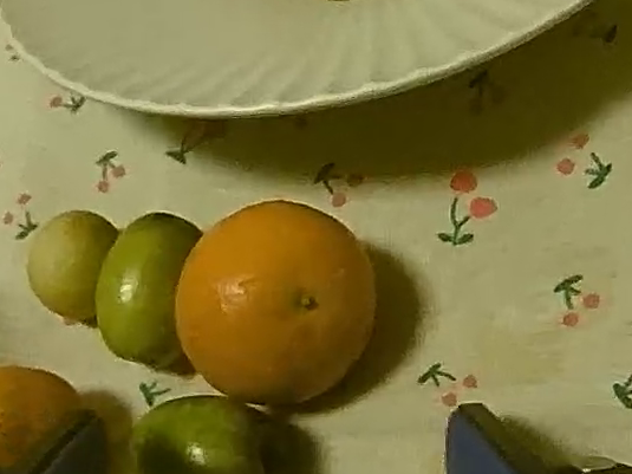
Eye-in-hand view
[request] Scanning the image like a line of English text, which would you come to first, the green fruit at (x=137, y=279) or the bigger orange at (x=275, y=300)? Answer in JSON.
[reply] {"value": "the green fruit"}
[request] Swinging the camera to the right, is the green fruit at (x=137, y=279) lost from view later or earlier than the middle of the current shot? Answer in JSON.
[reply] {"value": "earlier"}
